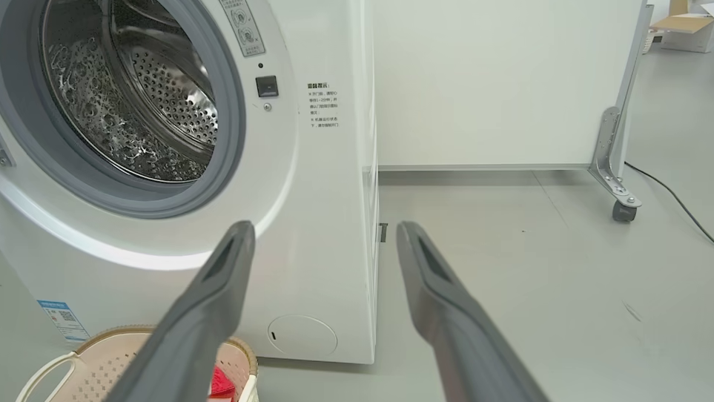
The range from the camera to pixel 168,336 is 65 millimetres.
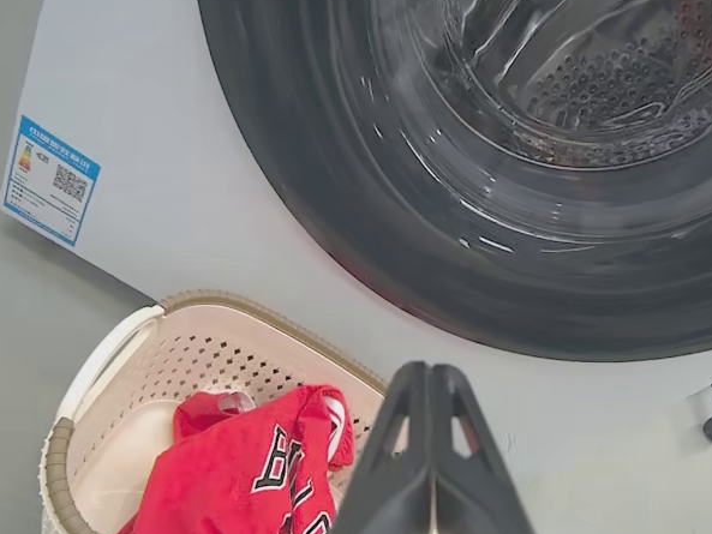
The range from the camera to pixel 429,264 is 407 millimetres.
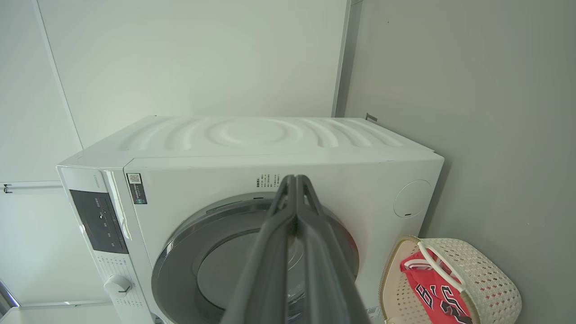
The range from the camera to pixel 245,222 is 430 millimetres.
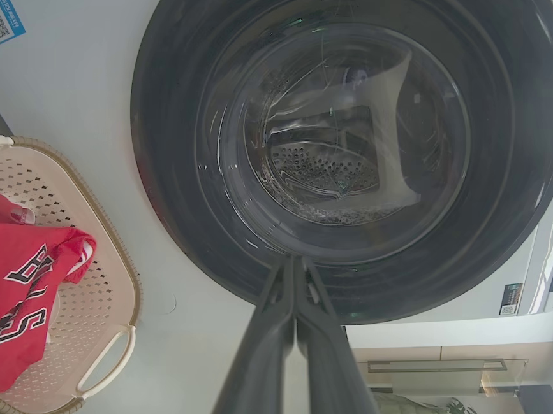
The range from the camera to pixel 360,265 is 406 millimetres.
